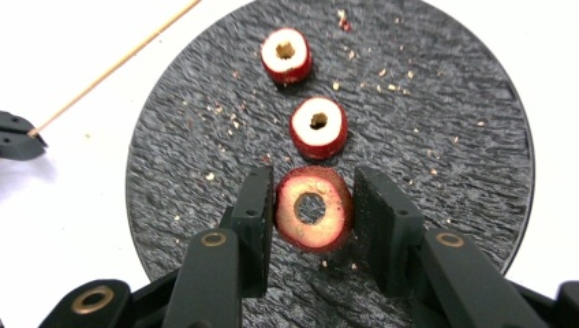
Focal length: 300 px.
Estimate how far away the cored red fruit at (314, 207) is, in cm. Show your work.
Real size ≈ 2.8 cm
Edge pixels: (312, 250), (317, 167)
Size in the image = √((317 - 312)² + (250 - 167)²) = 83 px
Distance = focal length × real size / size in the image = 300 × 2.8 / 83 = 10.1 cm
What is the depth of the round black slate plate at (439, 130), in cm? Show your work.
Real size ≈ 20.9 cm
Edge pixels: (133, 141), (529, 133)
Size in the image = √((529 - 133)² + (141 - 133)²) = 396 px
Distance = focal length × real size / size in the image = 300 × 20.9 / 396 = 15.8 cm
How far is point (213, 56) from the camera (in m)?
0.191
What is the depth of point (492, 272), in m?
0.055
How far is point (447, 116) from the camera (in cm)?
15.0
